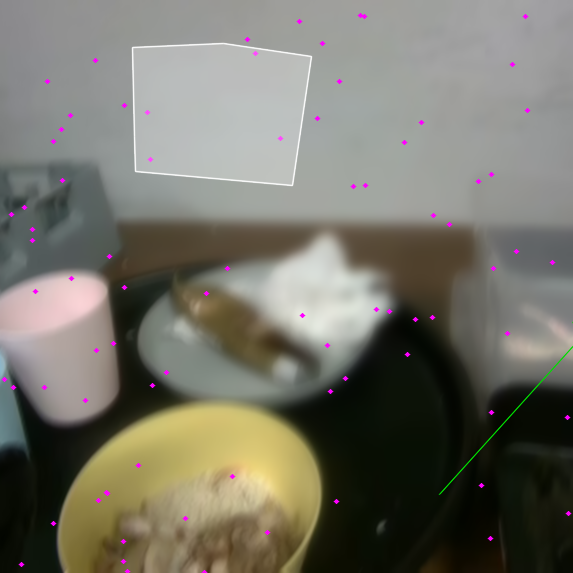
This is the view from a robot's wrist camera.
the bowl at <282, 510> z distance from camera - 27.4 cm
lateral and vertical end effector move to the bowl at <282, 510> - 0.2 cm right, then 15.1 cm down
